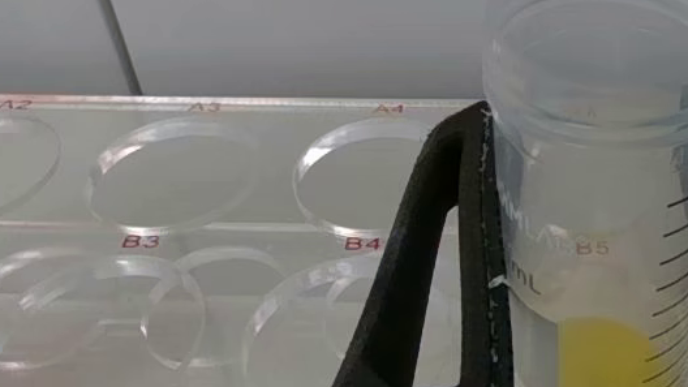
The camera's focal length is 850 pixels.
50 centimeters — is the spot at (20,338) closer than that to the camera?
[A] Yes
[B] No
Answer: A
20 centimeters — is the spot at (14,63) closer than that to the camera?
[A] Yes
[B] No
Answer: B
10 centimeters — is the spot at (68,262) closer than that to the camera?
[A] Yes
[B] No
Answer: B
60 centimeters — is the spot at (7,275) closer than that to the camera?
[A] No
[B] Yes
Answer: B
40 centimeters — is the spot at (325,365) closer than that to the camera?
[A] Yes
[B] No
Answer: A
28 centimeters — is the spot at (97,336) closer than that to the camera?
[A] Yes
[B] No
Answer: A
